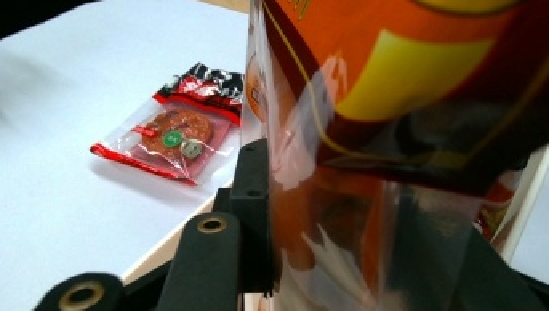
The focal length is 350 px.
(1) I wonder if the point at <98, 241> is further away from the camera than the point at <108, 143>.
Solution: no
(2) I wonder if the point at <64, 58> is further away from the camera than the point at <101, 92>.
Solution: yes
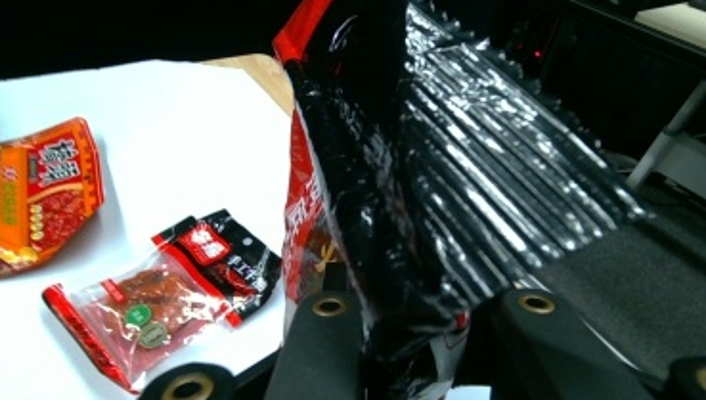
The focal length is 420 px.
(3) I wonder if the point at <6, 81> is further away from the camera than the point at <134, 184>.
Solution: yes
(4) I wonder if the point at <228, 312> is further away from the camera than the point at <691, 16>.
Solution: no
